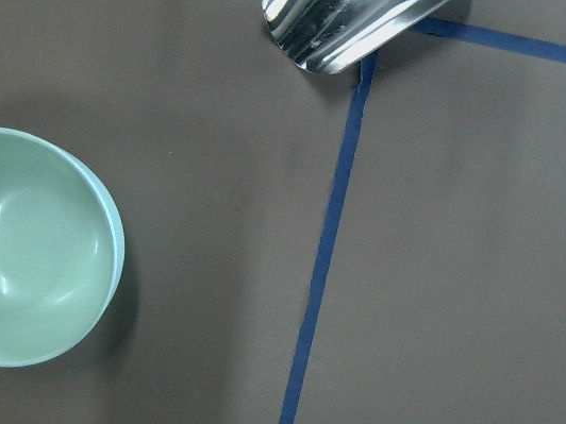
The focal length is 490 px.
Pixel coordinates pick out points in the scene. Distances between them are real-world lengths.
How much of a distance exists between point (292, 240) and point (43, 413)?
0.219 m

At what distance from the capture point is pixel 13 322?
1.064 feet

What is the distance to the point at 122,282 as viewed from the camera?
344mm

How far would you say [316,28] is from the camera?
304 millimetres

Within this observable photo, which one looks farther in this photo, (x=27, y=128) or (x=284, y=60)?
(x=27, y=128)

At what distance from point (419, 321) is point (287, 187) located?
5.01 inches

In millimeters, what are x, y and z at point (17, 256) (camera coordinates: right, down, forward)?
(-179, 30, 340)

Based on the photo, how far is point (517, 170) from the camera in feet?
1.028

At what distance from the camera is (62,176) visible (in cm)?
32.5

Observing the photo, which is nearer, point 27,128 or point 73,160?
point 73,160

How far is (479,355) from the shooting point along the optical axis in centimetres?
32.8

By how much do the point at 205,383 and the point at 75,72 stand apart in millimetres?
227

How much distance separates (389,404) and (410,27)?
0.252 meters

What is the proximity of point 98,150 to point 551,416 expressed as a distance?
1.172 ft

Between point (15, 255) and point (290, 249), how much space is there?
0.186m

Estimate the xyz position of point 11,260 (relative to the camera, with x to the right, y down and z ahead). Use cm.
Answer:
(-18.3, 3.3, 34.0)

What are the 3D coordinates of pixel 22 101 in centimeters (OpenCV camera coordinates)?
(-17.3, -7.4, 33.6)

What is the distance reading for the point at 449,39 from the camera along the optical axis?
308 millimetres

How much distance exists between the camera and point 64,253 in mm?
338

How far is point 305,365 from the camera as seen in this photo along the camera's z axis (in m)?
0.337
